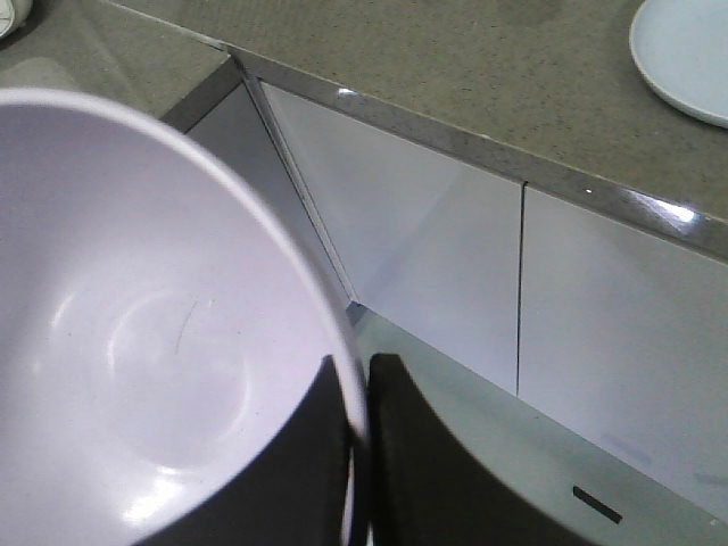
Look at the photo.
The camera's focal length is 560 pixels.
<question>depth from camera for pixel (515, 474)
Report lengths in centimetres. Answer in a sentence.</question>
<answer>The estimated depth of pixel (515, 474) from the camera is 111.6 cm.</answer>
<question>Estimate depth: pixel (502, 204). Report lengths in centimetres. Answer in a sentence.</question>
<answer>The depth of pixel (502, 204) is 60.8 cm.</answer>
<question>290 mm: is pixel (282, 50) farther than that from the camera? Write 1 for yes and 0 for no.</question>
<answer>1</answer>
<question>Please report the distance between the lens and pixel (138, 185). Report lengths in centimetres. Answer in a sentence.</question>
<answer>Looking through the camera, pixel (138, 185) is about 13.7 cm away.</answer>
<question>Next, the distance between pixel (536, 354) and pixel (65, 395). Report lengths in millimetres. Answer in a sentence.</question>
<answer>A string stretched from pixel (536, 354) to pixel (65, 395) would measure 803 mm.</answer>
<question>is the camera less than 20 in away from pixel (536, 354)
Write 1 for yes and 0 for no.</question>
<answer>0</answer>
